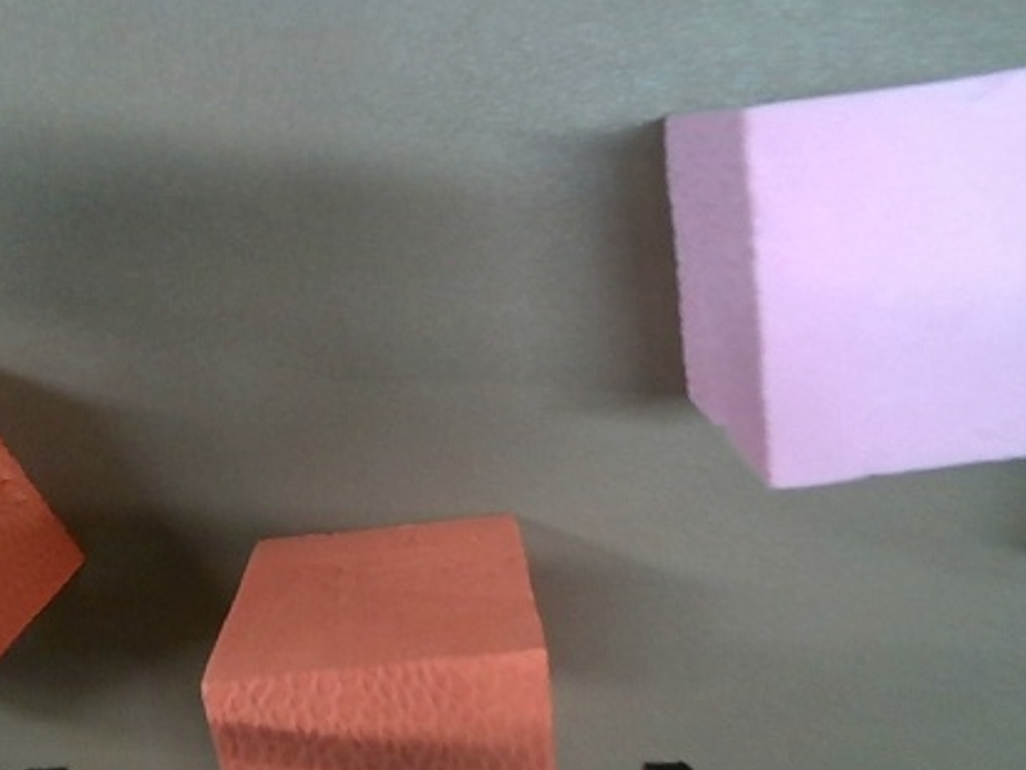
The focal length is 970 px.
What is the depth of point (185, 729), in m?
0.24
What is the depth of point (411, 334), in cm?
20.7
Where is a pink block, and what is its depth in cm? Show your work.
Position in the image: (927, 269)
Edge pixels: (922, 85), (968, 459)
Apparent size = sqrt((968 - 922)^2 + (459 - 85)^2) = 377 px
Real size ≈ 5.7 cm
Distance = focal length * real size / apparent size = 970 * 5.7 / 377 = 14.7 cm
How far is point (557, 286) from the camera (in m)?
0.20
